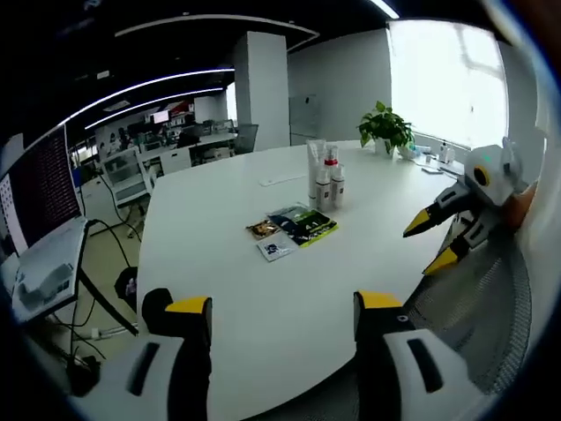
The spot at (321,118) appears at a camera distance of 311 centimetres.
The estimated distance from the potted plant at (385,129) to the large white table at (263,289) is 116 centimetres.
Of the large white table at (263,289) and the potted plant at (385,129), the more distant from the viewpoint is the potted plant.
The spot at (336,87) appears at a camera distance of 259 centimetres.
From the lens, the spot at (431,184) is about 66 centimetres away.
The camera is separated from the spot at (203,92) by 483 centimetres.
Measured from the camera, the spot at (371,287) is 27 centimetres away.
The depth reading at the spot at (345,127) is 277 centimetres.
